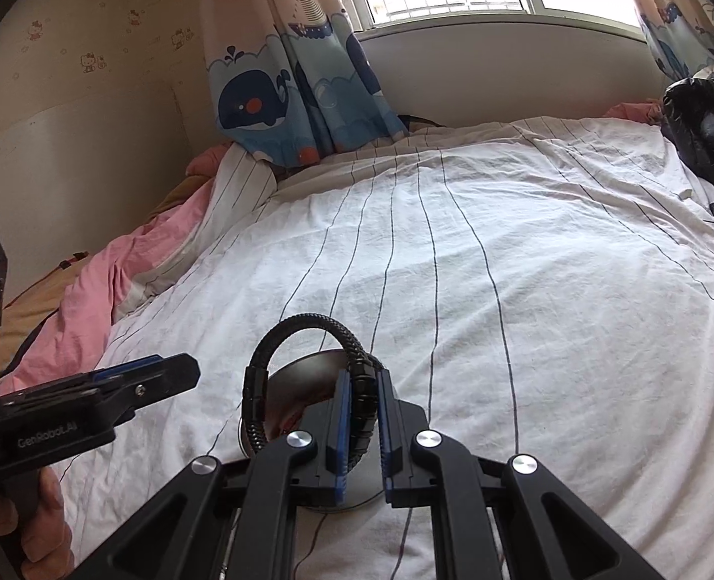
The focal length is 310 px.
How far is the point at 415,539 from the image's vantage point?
0.383 ft

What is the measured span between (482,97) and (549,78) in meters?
0.255

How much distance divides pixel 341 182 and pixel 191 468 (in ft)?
2.393

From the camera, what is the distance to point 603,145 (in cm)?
48.4

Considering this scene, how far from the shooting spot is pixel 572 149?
50.3cm

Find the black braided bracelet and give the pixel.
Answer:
[307, 323]

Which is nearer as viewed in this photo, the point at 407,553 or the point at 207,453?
the point at 407,553

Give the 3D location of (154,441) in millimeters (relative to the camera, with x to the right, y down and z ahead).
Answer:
(-183, 132, 206)

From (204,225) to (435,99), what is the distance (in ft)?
2.527

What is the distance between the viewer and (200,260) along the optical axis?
0.597 m

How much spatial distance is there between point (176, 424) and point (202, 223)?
514 mm

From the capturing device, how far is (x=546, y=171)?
48.7 centimetres

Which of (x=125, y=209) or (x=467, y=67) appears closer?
(x=467, y=67)

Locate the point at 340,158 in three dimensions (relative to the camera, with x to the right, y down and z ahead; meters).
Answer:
(-0.048, -0.370, 0.814)

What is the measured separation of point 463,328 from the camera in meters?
0.229

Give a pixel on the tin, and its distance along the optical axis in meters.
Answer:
[307, 365], 0.191 meters

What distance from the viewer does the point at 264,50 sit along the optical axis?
722 mm

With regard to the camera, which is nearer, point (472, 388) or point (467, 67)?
point (472, 388)

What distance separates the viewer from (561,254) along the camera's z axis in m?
0.263
